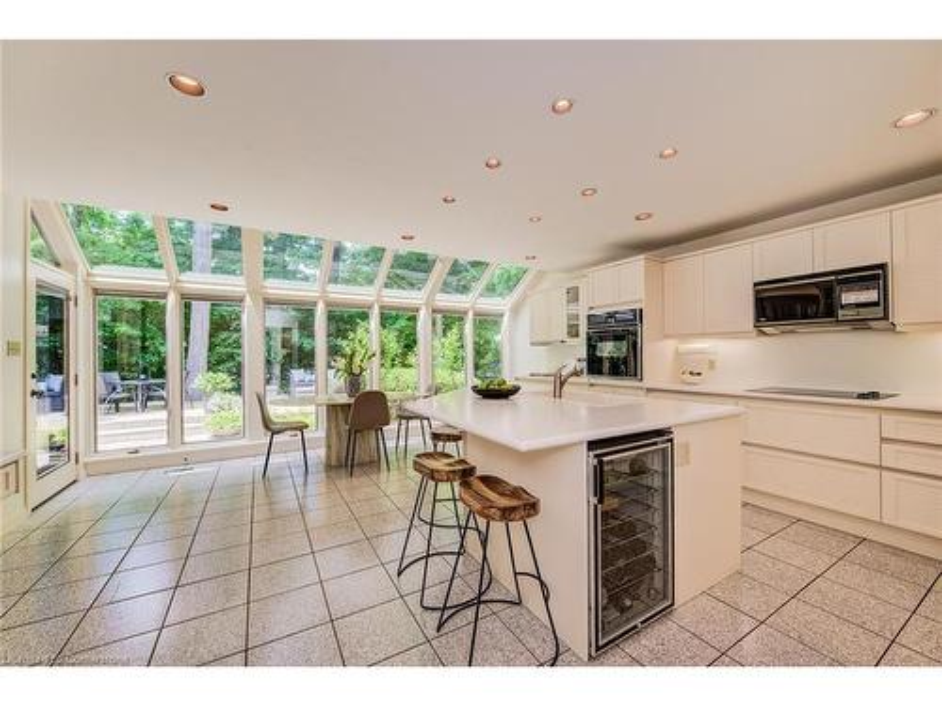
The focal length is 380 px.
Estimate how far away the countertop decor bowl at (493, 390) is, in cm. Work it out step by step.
Edge pixels: (472, 391), (520, 389)
True span ≈ 35.6 cm
Span in pixels = √((520 − 472)² + (391 − 389)²) = 48 px
Depth = focal length × true span ÷ span in pixels = 380 × 35.6 ÷ 48 = 281.8 cm
